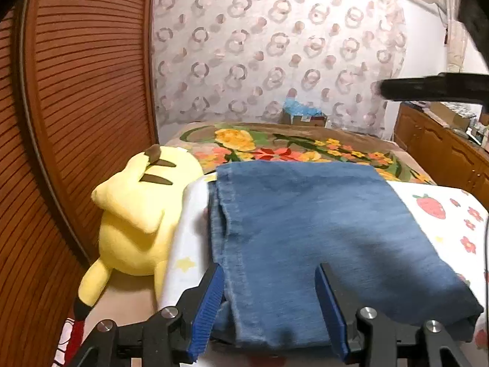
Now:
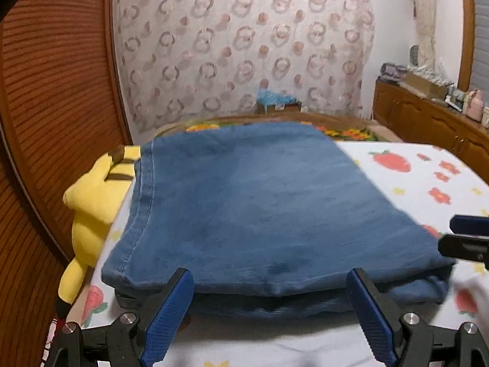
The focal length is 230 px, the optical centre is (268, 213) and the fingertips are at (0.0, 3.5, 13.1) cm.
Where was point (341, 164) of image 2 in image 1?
[403, 215]
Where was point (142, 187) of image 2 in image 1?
[230, 223]
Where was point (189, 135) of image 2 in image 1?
[268, 165]
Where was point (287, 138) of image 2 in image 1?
[358, 181]
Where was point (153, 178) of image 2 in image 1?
[236, 210]
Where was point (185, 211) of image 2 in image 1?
[276, 253]
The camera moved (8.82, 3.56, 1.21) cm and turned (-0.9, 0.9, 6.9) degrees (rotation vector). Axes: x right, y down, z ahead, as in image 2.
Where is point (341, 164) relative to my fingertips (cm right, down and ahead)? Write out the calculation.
Match in image 1: (403, 215)
Lens distortion: too large to triangulate
Estimated depth: about 26.6 cm
Right of the camera: about 8.9 cm
Down from the camera: about -6.0 cm
From the fingertips = (right, down, depth) - fingertips = (8.9, -6.0, 26.6) - (0.0, 3.5, 13.1) = (8.9, -9.5, 13.5) cm
Would closing now pinch that exact spot? no
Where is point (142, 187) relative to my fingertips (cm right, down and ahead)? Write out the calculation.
Match in image 1: (230, 223)
Lens distortion: too large to triangulate
Estimated depth: about 21.4 cm
Right of the camera: about -13.3 cm
Down from the camera: about -2.7 cm
From the fingertips = (right, down, depth) - fingertips = (-13.3, -2.7, 21.4) - (0.0, 3.5, 13.1) = (-13.3, -6.2, 8.3) cm
Would closing now pinch that exact spot? no
